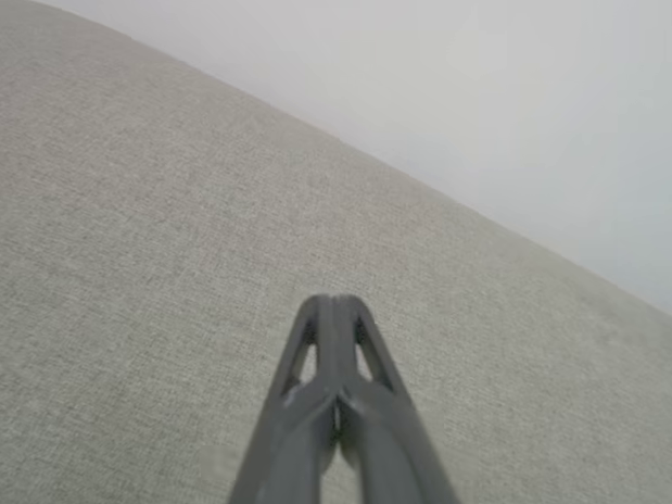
Comparing the point at (7, 314) and the point at (509, 17), the smaller distance from the camera belongs to the point at (7, 314).
Looking through the camera, the point at (670, 188) is about 65.3 centimetres away.
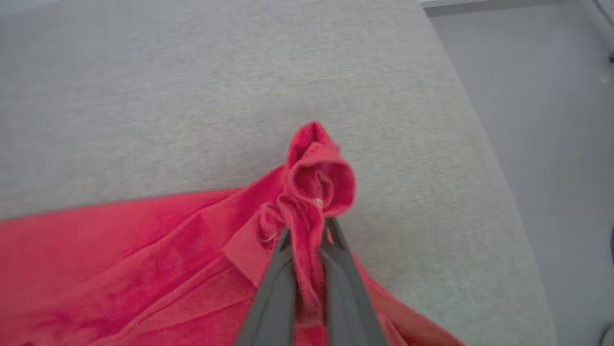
Comparing the point at (378, 27) and the point at (144, 191), the smaller distance from the camera belongs to the point at (144, 191).
Looking through the camera, the point at (105, 188) is about 17.6 centimetres away.
